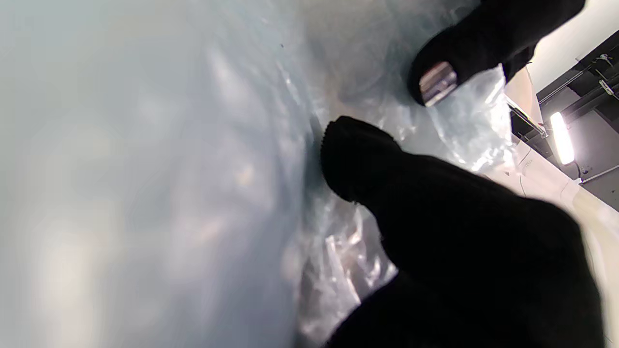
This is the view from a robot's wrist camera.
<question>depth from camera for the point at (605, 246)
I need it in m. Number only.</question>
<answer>0.701</answer>
